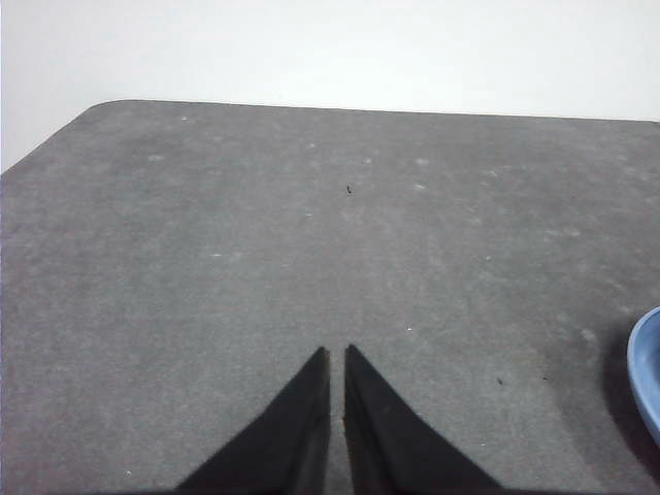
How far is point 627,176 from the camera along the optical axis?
0.559 meters

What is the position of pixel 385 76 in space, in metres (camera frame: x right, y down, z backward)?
(0.071, -0.256, -0.700)

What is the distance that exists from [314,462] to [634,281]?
1.214 feet

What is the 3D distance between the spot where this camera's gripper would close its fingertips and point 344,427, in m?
0.136

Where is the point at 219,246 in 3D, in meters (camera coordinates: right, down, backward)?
(-0.096, -0.001, -0.380)

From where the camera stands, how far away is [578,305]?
344mm

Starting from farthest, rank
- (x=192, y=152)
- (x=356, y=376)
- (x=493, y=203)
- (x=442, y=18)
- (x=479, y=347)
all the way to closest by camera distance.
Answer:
1. (x=442, y=18)
2. (x=192, y=152)
3. (x=493, y=203)
4. (x=479, y=347)
5. (x=356, y=376)

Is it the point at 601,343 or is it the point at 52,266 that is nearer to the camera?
the point at 601,343

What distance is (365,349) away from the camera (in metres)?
0.292

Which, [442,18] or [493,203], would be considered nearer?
[493,203]

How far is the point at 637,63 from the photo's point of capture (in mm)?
714

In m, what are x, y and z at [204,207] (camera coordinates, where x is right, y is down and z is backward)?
(-0.123, -0.037, -0.434)

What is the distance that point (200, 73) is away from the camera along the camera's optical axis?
68.2 centimetres

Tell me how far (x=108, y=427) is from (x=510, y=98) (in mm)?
703

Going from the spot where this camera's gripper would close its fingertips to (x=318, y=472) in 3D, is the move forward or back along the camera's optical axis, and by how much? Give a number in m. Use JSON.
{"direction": "back", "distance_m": 0.024}

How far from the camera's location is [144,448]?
0.229 m

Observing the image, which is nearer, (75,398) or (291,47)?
(75,398)

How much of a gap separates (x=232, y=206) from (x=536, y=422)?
307 mm

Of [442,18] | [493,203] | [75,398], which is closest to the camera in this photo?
[75,398]

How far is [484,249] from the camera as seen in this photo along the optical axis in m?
0.403

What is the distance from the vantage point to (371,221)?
432mm

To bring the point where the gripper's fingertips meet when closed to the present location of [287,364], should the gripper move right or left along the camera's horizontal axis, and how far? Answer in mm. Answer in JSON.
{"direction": "left", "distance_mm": 31}

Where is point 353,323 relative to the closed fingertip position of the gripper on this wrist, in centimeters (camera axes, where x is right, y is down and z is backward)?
(0.9, 2.1, -18.9)

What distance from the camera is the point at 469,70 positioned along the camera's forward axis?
2.307ft

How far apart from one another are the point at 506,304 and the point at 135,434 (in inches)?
9.89

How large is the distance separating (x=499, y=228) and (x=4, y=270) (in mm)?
403

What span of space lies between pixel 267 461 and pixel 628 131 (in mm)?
802
